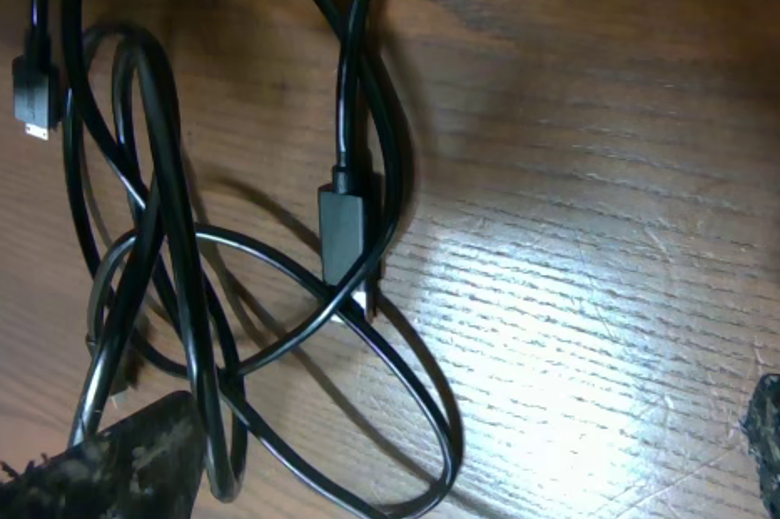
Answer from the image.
Where along the depth axis is the black plug near (x=37, y=89), counting from the camera?
Options: 0.385 meters | 0.596 meters | 0.249 meters | 0.161 meters
=> 0.161 meters
